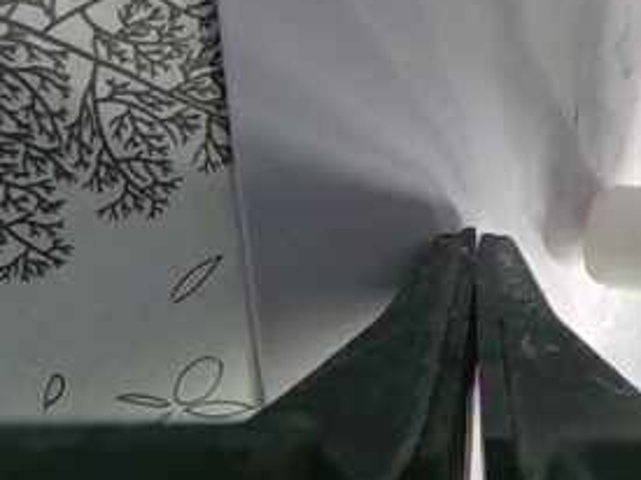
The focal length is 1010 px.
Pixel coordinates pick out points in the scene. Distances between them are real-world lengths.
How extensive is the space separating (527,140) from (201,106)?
0.061m

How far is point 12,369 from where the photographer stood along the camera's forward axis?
113 mm

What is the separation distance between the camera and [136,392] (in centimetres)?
12.5

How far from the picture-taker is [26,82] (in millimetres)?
100

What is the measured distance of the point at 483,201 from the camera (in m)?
0.153

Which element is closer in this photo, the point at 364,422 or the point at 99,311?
the point at 364,422

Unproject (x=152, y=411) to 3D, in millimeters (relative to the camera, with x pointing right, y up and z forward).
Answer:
(-19, -20, 128)

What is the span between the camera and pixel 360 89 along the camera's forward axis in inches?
4.98

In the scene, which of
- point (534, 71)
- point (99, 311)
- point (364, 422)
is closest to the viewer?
point (364, 422)

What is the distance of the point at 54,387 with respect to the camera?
0.117 m

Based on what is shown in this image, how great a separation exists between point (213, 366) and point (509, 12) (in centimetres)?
6.3

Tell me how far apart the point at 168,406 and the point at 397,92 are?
0.048m

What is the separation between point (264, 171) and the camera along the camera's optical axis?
0.123 meters

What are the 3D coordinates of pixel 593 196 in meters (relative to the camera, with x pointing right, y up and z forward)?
(0.048, 0.007, 0.173)

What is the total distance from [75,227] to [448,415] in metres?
0.047

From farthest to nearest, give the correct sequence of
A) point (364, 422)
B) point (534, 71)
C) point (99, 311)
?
point (534, 71), point (99, 311), point (364, 422)

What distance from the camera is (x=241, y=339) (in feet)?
0.435

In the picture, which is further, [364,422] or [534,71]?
[534,71]

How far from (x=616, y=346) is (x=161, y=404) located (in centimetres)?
10.7

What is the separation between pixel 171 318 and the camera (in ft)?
0.405

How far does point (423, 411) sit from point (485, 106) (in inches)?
2.80

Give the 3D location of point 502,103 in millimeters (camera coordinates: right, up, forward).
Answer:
(27, 20, 146)
